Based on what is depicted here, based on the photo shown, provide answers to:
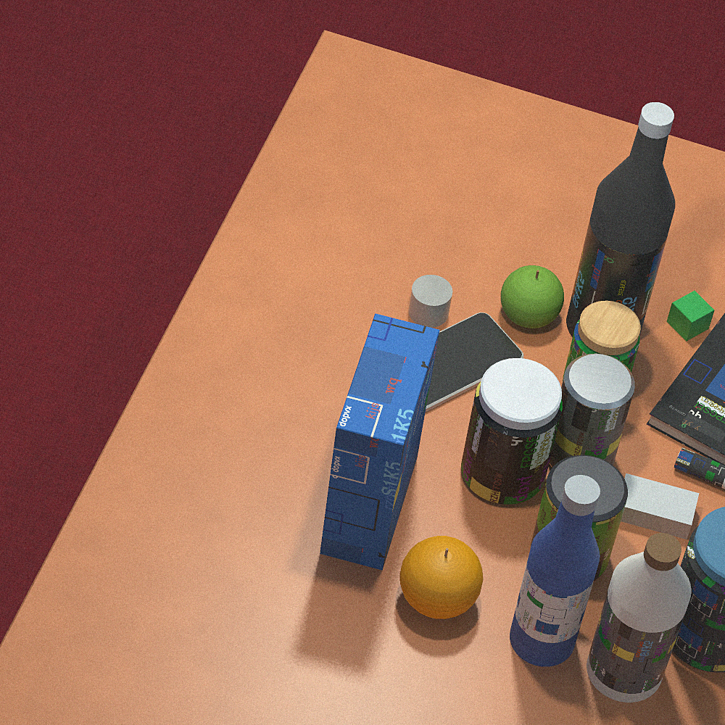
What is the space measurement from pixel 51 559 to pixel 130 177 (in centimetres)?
144.1

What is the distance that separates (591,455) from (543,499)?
10.7 centimetres

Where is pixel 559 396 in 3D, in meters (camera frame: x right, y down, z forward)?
(0.179, 0.031, 2.218)

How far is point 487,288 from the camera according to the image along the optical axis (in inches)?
97.08

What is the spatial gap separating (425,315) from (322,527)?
0.884ft

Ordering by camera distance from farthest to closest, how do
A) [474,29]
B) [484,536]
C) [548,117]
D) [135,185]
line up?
[474,29] → [135,185] → [548,117] → [484,536]

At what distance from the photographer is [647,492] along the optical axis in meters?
2.29

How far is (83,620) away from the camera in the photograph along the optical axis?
7.143ft

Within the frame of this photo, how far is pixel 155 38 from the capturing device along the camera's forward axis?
3770 mm

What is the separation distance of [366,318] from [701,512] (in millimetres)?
386

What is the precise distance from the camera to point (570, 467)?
219.4cm

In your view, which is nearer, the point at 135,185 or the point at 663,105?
the point at 663,105

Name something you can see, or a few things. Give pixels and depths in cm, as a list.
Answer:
- bottle [639,621]: 207.4 cm
- can [593,407]: 222.9 cm

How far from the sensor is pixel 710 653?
217.2cm

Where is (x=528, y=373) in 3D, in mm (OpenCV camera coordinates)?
(153, 10, 2232)

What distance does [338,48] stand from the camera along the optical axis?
2666 mm

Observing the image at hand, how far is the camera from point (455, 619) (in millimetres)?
2212

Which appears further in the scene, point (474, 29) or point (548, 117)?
point (474, 29)
